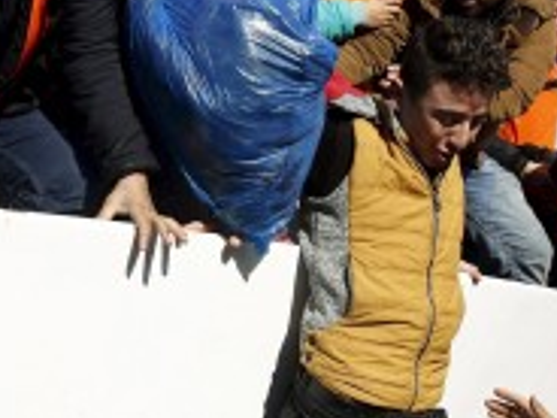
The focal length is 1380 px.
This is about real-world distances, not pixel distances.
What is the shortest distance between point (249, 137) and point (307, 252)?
35 centimetres

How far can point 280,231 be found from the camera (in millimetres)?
3162

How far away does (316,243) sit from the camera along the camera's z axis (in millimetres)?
3096

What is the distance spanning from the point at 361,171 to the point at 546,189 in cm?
198

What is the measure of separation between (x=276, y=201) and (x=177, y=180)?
0.82ft

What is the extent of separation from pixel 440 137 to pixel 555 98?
2255 millimetres

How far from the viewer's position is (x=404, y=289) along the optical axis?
304 centimetres

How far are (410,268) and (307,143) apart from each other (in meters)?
0.37

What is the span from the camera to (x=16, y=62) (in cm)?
299

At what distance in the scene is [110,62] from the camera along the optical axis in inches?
118

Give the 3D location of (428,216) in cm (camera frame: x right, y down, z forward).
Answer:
(34, 2, 311)

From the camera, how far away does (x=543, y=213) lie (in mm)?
4957

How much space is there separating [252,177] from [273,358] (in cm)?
48

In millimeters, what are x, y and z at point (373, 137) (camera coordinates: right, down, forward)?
(217, -160, 3114)

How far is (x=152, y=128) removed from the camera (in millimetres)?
3085

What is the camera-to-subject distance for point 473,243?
4360mm

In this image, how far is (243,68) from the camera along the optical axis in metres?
2.88

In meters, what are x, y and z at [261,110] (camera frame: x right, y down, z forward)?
(-0.03, -0.20, 2.87)
